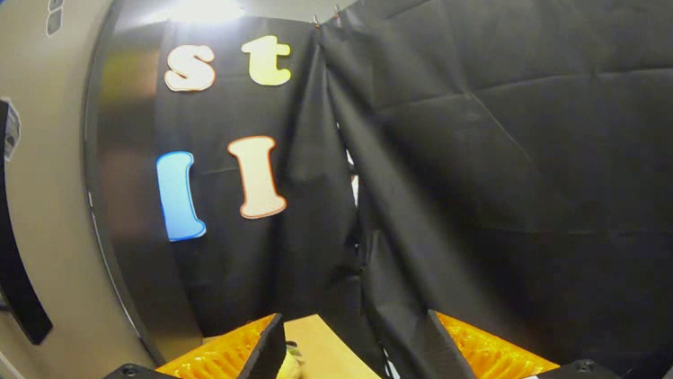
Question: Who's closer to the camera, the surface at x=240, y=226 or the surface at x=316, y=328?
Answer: the surface at x=316, y=328

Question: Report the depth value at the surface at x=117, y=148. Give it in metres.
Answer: roughly 0.299 metres

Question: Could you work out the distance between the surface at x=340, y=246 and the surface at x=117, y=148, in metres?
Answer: roughly 0.833 metres

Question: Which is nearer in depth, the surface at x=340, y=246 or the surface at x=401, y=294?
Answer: the surface at x=401, y=294

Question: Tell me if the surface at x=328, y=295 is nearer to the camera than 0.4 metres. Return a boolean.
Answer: false

